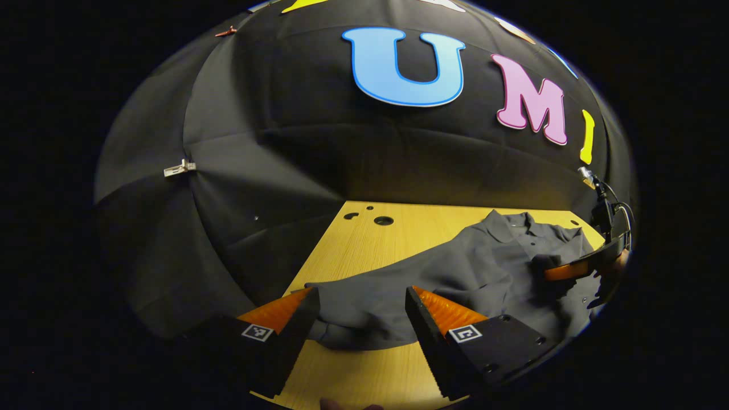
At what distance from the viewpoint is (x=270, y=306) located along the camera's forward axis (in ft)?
0.32

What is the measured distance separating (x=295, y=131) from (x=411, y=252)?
17.57 inches

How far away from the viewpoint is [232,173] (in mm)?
408

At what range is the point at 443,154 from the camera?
44.0 centimetres

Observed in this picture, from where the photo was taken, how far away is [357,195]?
57.9 cm

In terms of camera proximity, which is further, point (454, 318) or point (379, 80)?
point (379, 80)

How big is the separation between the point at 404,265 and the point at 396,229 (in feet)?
0.54

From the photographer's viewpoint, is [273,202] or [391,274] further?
[273,202]

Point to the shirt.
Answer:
(484, 262)

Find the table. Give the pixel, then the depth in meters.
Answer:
(364, 245), 0.388 meters

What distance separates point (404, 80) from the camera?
318 millimetres

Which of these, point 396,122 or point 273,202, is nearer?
point 396,122

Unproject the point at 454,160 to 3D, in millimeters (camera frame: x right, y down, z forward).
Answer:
(251, -151, 448)

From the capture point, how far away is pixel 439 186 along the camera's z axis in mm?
514

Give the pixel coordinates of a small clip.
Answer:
[179,169]

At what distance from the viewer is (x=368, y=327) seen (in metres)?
0.19

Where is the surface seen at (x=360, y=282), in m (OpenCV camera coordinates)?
(-0.006, 0.131, 0.265)

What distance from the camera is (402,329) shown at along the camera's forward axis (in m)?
0.18

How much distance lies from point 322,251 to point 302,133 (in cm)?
34.6

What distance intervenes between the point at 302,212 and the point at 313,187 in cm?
9.9
